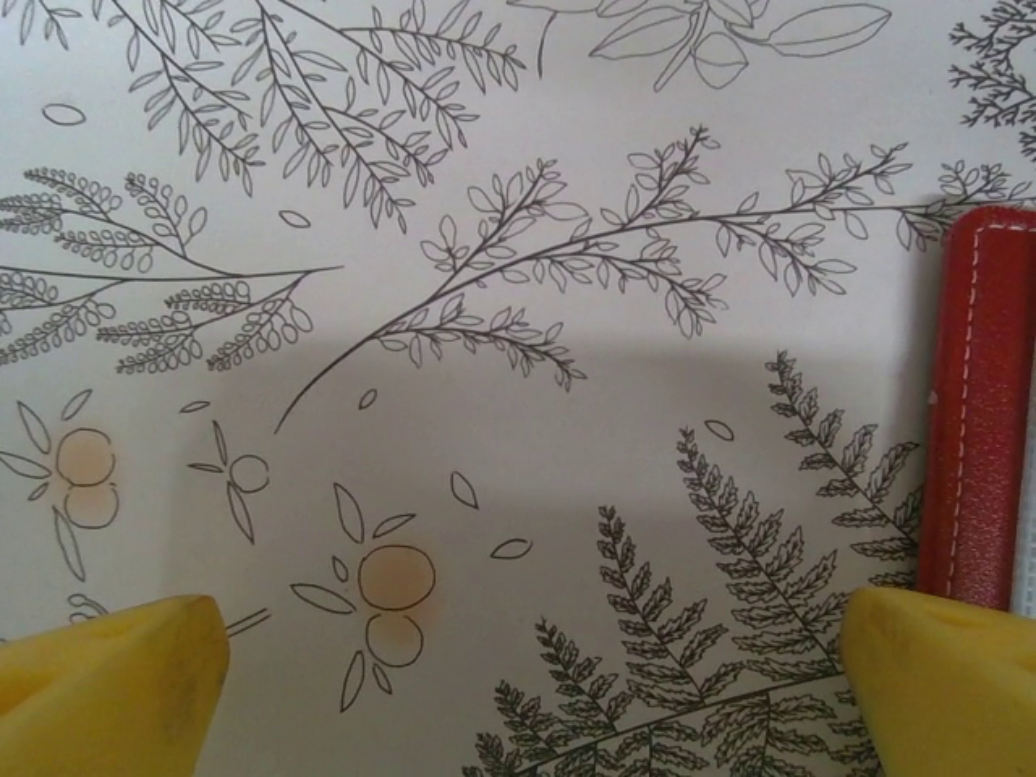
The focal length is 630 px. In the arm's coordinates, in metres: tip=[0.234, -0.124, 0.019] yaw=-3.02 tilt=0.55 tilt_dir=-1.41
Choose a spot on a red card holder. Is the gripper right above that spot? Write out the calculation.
Red card holder: at (988, 316)
Going straight down, the gripper lands at: (536, 606)
Error right in the image ≈ 0.070 m
Error up in the image ≈ 0.044 m
Image right, in the arm's axes = (cos(yaw), sin(yaw)) = (cos(-3.02), sin(-3.02)) = (-0.993, -0.121)
Image up, in the arm's axes = (-sin(yaw), cos(yaw)) = (0.121, -0.993)
Move = error right × image right + error up × image up = 0.070 × (-0.993, -0.121) + 0.044 × (0.121, -0.993) = (-0.064, -0.052) m
Target = tip + move = (0.234, -0.124) + (-0.064, -0.052) = (0.170, -0.176) m
Distance to move = √((-0.064)² + (-0.052)²) = 0.082 m
Lined up (within 0.02 m)? 0.082 ≥ 0.02, so no
